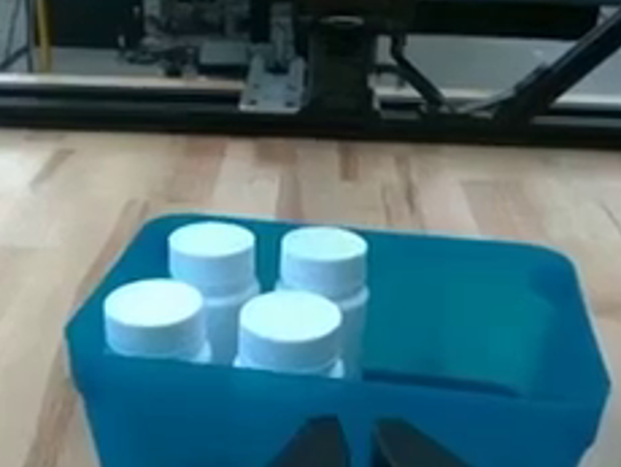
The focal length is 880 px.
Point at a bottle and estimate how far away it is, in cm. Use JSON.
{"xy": [287, 336], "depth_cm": 31.0}
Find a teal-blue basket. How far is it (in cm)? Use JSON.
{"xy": [484, 371], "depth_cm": 42.1}
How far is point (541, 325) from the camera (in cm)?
39.5
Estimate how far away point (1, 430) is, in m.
0.384
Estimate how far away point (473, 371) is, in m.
0.423
